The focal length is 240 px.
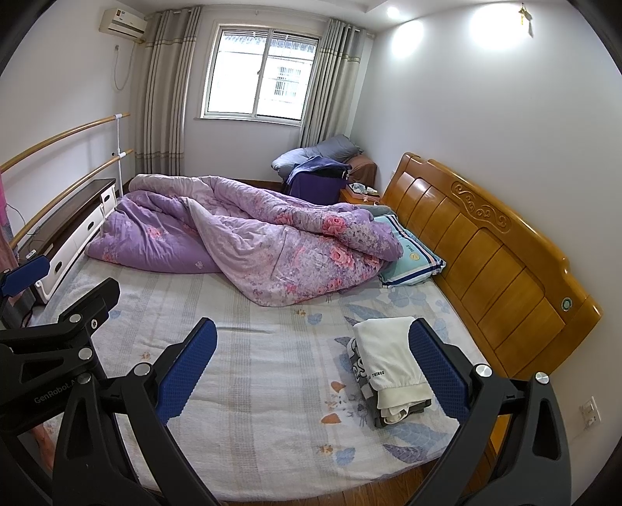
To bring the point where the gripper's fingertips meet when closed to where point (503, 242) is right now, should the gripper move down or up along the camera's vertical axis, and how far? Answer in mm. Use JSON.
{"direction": "up", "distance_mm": 94}

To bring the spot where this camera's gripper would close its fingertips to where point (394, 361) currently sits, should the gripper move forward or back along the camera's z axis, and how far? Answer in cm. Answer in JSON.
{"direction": "forward", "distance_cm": 55.8}

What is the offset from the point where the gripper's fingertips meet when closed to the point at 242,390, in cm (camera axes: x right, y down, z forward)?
(-22.0, 40.4, 53.1)

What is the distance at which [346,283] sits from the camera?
3.586 ft

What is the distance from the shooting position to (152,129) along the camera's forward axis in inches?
97.15

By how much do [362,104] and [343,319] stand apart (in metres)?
2.990

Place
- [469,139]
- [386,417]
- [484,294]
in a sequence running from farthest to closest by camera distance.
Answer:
[469,139], [484,294], [386,417]

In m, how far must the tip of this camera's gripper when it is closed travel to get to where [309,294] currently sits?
0.915

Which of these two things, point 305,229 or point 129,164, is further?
point 129,164

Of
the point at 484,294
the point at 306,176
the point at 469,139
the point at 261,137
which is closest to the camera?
the point at 484,294

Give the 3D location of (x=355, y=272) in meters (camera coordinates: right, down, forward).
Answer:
(0.207, 0.089, 1.108)

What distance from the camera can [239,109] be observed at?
9.460ft

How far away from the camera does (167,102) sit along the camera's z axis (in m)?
2.323

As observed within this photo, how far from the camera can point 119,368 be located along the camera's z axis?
1.823 feet

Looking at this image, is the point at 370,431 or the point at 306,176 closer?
the point at 370,431

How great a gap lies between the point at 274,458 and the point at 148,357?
0.533 metres

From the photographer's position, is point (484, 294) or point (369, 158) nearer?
point (484, 294)

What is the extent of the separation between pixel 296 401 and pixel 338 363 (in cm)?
22.6

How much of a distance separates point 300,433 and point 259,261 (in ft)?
2.408

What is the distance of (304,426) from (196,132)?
3517 mm

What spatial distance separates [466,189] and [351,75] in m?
2.554

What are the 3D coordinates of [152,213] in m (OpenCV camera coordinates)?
(-0.933, -0.237, 1.180)

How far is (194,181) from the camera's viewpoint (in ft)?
4.738

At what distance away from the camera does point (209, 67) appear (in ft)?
7.496

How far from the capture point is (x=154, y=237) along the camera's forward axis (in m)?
1.043

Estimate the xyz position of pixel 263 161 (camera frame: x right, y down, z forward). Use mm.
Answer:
(-681, -1325, 3230)

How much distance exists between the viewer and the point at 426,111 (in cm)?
158.7
